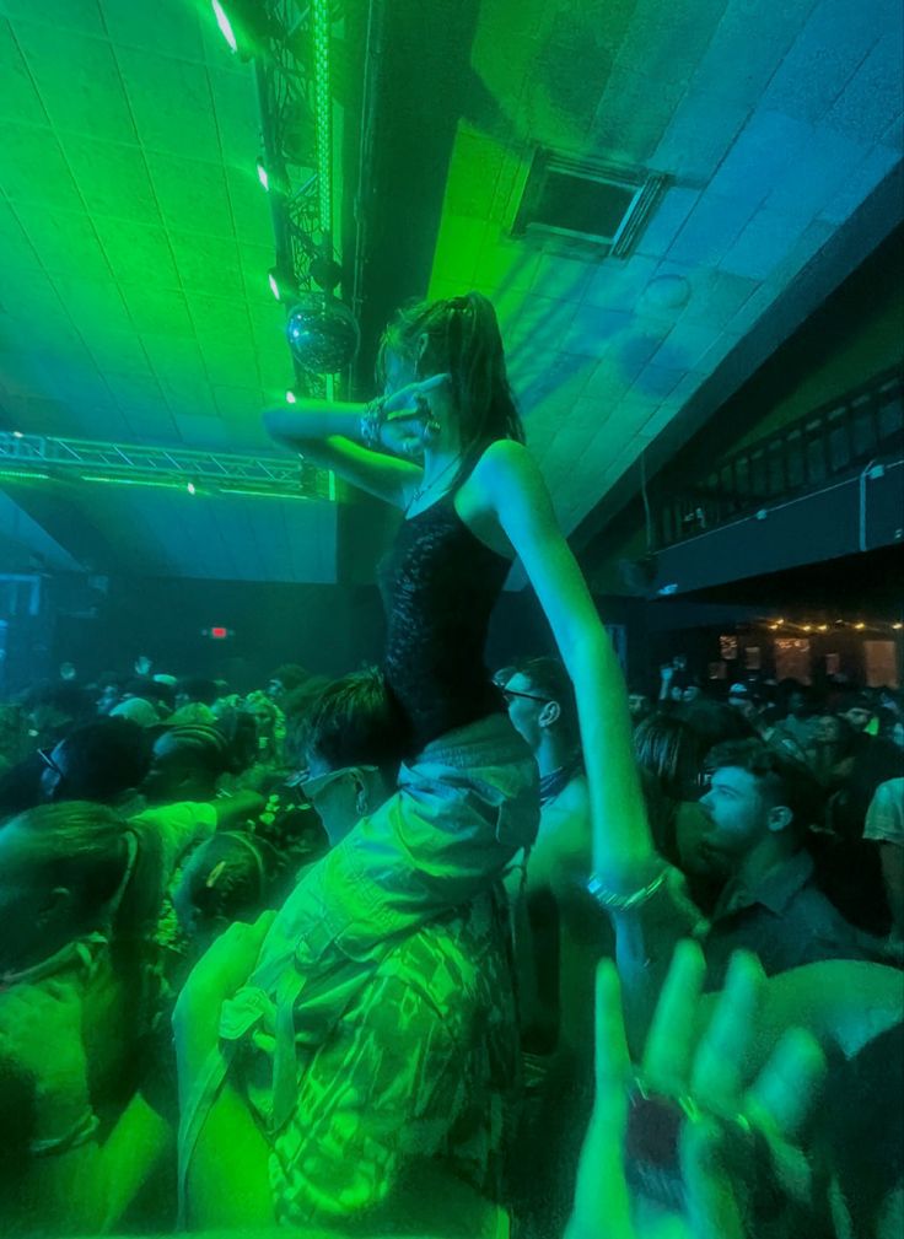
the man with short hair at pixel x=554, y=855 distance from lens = 129 cm
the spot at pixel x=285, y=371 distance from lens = 137 cm
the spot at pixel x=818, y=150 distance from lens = 178 cm
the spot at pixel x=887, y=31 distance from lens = 179 cm
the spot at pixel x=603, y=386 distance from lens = 157 cm
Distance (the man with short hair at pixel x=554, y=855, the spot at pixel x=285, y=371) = 110 cm
